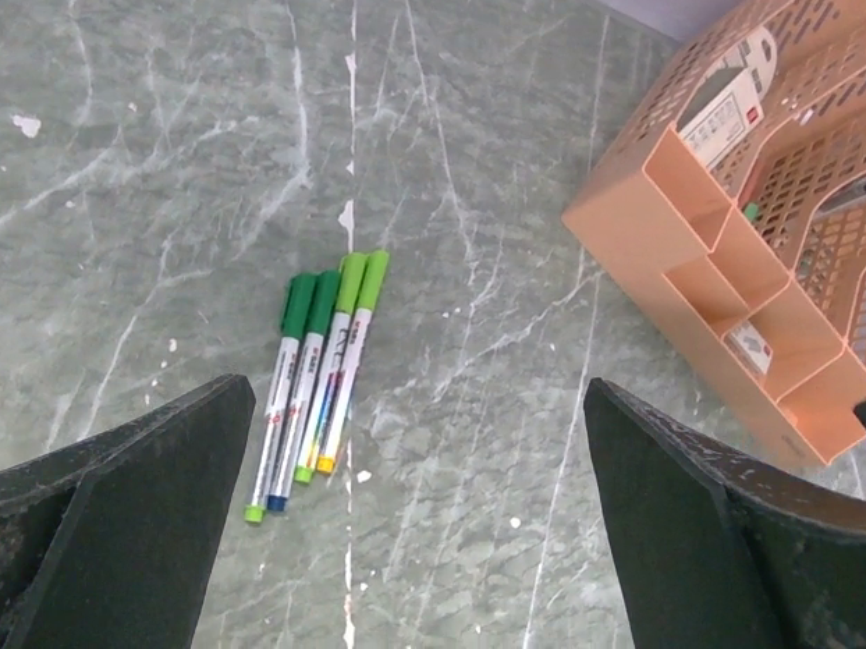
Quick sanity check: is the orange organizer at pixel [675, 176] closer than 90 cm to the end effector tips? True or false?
true
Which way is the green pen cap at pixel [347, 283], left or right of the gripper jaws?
left
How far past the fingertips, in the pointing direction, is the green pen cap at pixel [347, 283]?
169 mm
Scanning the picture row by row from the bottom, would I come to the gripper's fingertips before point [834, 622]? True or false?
false
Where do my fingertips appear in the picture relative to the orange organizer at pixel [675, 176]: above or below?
below
